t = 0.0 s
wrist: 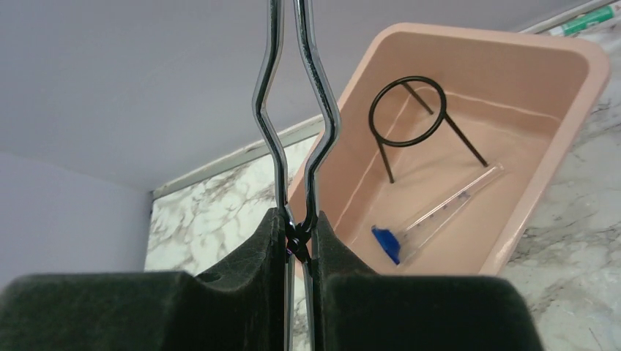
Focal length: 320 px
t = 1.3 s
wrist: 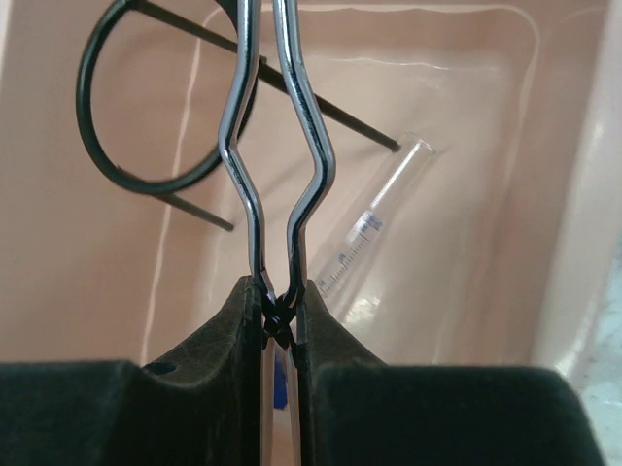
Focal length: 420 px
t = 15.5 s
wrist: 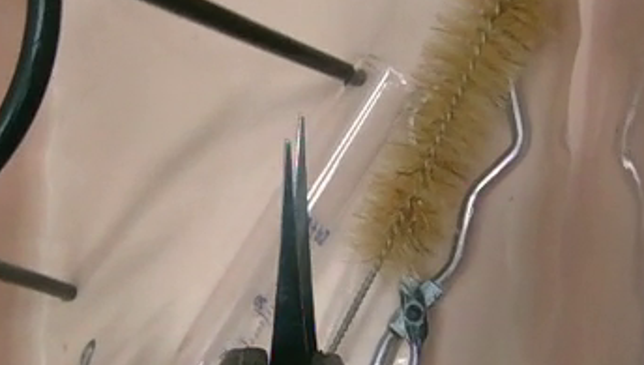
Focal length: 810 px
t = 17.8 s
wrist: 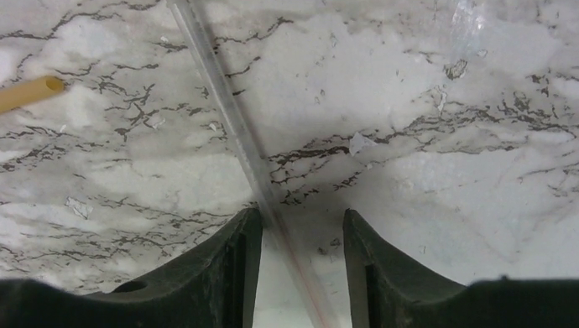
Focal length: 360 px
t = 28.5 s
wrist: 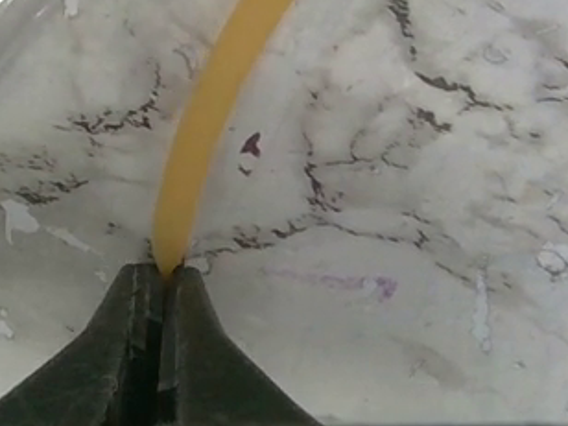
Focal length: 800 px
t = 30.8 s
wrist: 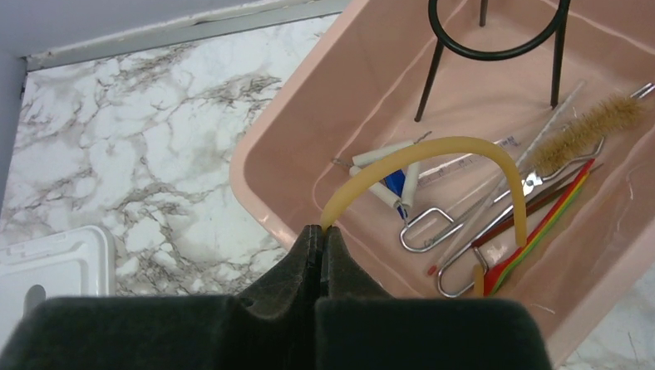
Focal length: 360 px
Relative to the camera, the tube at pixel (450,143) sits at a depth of 142 millimeters.
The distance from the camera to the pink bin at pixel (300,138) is 267 millimeters.
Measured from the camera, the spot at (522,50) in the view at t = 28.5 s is 133 millimeters away.
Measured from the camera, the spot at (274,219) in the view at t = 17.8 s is 154 millimeters away.
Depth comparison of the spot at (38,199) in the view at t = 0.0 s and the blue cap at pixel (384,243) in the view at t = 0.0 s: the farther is the spot at (38,199) in the view at t = 0.0 s.
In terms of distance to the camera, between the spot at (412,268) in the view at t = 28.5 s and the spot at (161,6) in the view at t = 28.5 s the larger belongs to the spot at (412,268) in the view at t = 28.5 s.
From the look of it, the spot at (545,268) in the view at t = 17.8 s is 148 millimeters from the camera.
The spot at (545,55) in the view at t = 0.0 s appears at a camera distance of 259 millimeters.
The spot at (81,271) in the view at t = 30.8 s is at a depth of 437 millimeters.
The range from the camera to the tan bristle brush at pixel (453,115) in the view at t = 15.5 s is 227 millimeters.
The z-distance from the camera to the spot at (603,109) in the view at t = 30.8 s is 281 millimeters.
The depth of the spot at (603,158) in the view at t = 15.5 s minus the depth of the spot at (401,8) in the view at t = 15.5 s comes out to -47 millimeters.
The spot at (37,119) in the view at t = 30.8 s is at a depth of 541 millimeters.
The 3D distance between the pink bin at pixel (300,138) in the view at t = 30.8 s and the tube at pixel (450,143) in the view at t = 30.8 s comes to 144 millimeters.
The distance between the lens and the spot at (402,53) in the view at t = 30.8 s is 296 millimeters.
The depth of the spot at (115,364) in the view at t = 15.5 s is 261 millimeters.
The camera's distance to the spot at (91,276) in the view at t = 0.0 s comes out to 34 millimeters.
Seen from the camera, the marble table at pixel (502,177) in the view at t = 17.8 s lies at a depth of 136 millimeters.
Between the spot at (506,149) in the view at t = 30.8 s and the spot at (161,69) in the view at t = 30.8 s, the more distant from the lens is the spot at (161,69) in the view at t = 30.8 s.
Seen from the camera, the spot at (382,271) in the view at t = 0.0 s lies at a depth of 405 millimeters.
